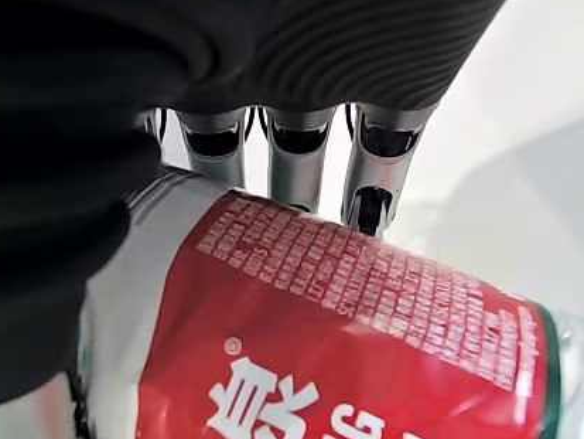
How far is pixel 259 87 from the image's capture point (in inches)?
3.14

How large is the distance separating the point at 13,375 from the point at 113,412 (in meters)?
0.024

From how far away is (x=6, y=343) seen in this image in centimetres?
5.7

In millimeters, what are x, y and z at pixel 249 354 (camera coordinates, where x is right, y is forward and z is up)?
(-8, 79, -26)

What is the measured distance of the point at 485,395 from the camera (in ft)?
0.253

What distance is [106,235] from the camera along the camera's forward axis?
0.060 m

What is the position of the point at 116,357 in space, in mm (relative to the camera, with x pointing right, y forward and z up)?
(-34, 80, -27)

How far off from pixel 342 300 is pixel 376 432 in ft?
0.082

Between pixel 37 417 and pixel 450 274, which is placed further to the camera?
pixel 450 274

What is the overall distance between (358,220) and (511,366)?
70mm

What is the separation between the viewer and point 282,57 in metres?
0.071

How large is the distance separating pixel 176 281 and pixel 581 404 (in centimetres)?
7.9

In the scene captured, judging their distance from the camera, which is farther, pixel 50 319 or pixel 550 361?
pixel 550 361

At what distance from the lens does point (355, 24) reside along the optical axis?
0.212 feet

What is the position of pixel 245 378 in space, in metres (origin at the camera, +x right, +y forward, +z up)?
(-0.009, 0.078, -0.030)

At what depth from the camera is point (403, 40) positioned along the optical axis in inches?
2.73

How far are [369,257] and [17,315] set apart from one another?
6.8 centimetres

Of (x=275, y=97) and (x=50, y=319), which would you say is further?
(x=275, y=97)

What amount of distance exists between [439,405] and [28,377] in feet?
0.226

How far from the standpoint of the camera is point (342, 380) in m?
0.078

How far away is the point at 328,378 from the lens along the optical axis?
78 mm
